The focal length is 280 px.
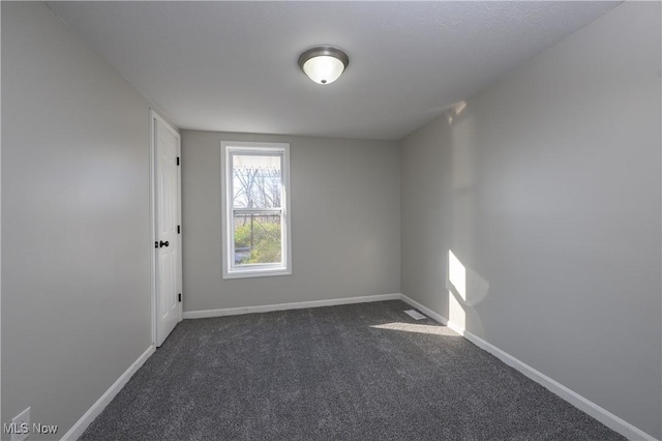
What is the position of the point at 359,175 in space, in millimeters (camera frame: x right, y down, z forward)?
(408, -646, 4020)

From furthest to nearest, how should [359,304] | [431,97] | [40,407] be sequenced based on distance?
[359,304], [431,97], [40,407]

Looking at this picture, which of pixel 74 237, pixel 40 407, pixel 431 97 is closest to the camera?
pixel 40 407

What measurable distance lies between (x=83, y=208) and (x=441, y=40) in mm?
2442

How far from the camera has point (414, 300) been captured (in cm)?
380

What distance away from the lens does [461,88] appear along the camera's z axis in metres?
2.47

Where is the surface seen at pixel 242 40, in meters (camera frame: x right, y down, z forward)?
(-0.55, -1.13, 1.76)

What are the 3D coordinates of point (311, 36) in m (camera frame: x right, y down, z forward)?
(-0.12, -1.13, 1.72)

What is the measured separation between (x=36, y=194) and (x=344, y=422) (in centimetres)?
207

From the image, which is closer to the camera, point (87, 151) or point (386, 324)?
point (87, 151)

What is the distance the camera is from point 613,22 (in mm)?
1562

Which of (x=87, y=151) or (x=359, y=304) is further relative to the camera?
(x=359, y=304)

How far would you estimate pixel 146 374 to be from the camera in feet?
7.43

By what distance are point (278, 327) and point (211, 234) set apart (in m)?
1.45

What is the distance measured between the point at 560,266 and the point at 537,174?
66 centimetres

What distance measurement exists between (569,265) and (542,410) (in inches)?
36.9

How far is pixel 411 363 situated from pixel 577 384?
1081 mm

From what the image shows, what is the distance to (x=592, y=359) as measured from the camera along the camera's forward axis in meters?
1.71

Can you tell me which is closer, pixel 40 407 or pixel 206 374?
pixel 40 407

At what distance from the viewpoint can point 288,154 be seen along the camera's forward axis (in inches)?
147

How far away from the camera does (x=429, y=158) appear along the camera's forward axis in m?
3.38

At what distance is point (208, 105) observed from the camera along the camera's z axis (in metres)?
2.73

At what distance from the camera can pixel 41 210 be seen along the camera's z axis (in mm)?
1386
